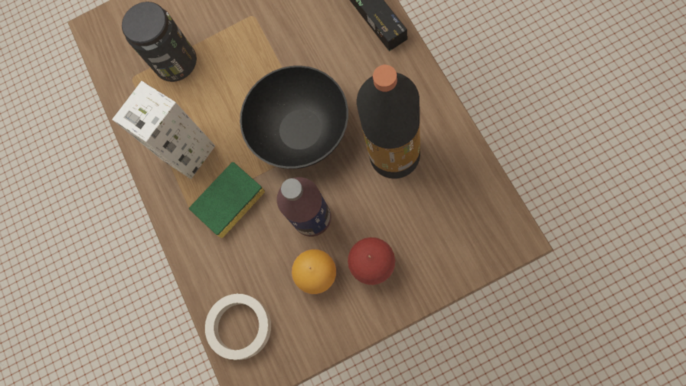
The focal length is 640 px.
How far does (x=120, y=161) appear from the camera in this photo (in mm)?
2027

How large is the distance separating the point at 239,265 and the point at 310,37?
0.439m

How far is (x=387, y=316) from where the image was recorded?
104.6cm

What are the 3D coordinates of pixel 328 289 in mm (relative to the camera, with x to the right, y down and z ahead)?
(-23, 161, 1068)

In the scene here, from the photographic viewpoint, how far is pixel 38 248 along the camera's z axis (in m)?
1.982

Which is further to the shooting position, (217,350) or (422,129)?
(422,129)

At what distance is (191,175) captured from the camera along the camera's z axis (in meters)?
1.144

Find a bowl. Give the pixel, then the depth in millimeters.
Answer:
(294,117), 1154 millimeters

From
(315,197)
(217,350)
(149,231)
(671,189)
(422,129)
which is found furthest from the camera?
(149,231)

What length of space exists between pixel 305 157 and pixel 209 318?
0.317 m

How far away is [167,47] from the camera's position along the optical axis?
3.605 feet

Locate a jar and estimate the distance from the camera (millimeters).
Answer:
(158,41), 1079 millimeters

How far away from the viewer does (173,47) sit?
1111mm

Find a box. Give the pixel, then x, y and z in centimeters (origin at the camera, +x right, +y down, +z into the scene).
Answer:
(164,129), at (-27.3, -9.7, 98.9)

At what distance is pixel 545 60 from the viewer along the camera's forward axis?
1950mm

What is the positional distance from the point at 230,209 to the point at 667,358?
49.83 inches

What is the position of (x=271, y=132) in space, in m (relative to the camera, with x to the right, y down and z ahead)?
(-0.128, -0.108, 1.147)

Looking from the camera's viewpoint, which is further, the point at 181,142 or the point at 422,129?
the point at 422,129

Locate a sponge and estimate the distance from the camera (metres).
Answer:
(227, 200), 1.099 metres

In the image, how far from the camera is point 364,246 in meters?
1.013

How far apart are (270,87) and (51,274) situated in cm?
119.6
